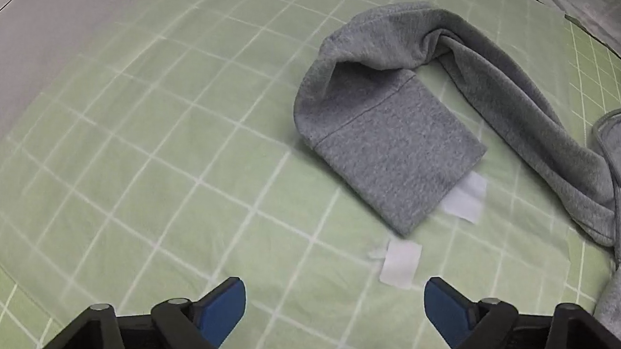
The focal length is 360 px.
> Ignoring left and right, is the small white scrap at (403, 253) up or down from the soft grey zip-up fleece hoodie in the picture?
down
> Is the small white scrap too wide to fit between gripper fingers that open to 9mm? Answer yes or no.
yes
